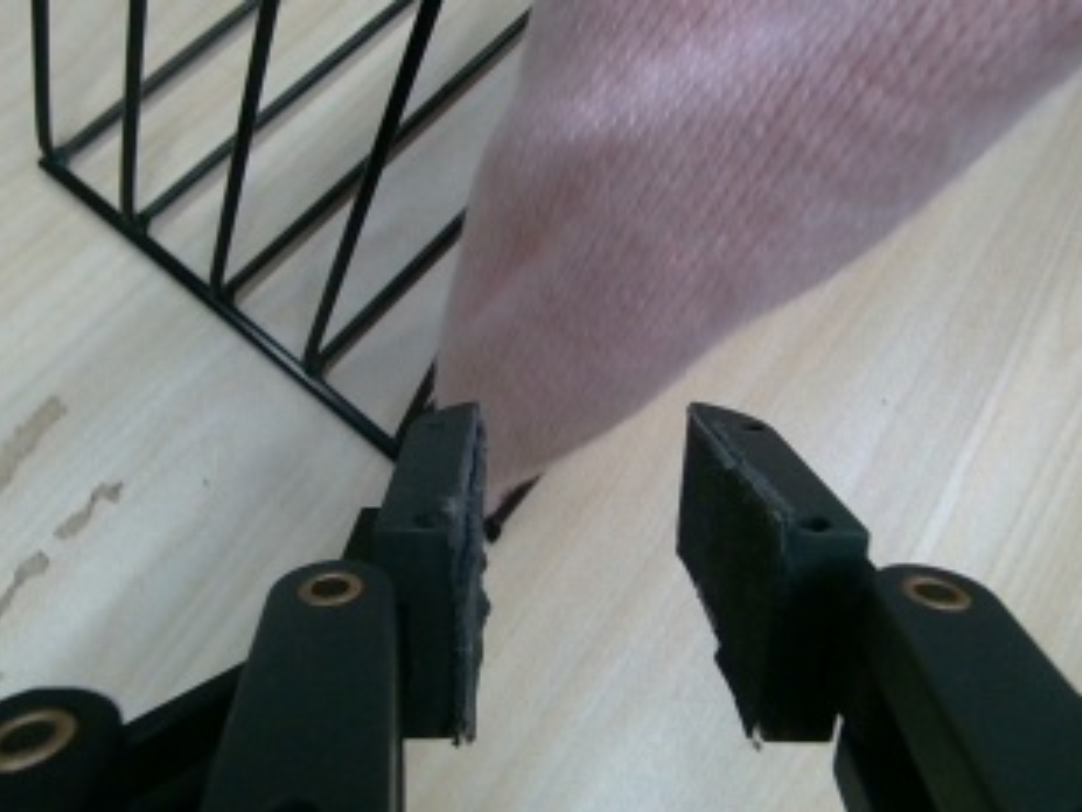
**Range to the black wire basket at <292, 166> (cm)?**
Approximately 22.3 cm

